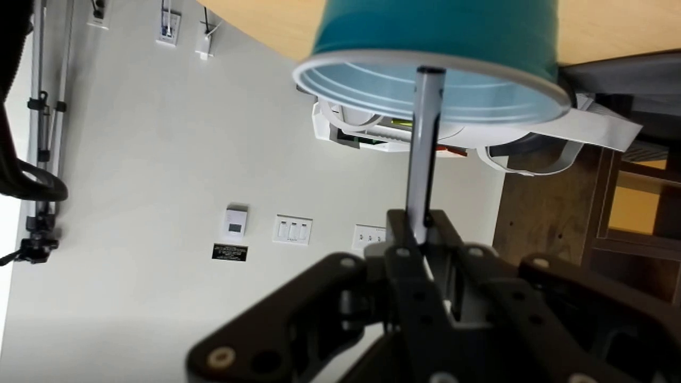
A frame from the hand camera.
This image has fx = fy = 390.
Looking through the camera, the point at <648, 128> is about 0.64 meters away.
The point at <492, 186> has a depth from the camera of 2.08 meters.
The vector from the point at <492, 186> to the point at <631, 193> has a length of 1.42 meters.
